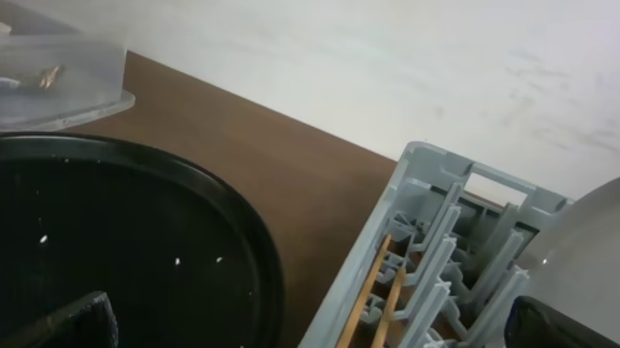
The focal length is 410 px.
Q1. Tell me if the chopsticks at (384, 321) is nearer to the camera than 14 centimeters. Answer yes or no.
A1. no

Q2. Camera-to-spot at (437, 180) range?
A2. about 44.4 centimeters

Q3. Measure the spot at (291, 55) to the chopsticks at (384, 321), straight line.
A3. about 46.2 centimeters

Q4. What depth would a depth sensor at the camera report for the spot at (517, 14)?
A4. about 50.8 centimeters

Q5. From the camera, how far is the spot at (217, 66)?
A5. about 70.9 centimeters

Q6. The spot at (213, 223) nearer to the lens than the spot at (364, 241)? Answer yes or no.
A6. no

